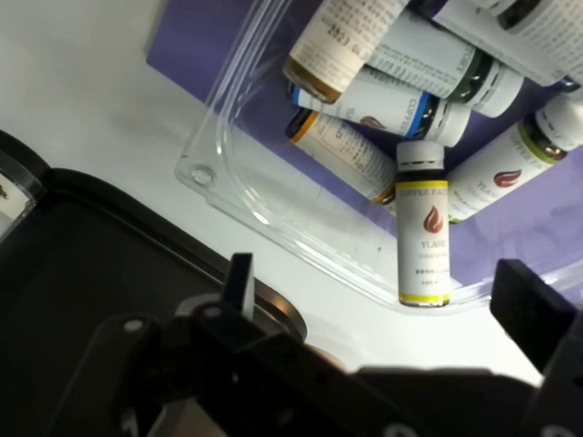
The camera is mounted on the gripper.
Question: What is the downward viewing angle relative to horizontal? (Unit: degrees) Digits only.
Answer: 40

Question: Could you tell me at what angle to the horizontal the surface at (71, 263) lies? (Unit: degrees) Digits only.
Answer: 76

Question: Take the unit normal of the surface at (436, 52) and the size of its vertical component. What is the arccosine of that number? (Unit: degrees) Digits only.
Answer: 33

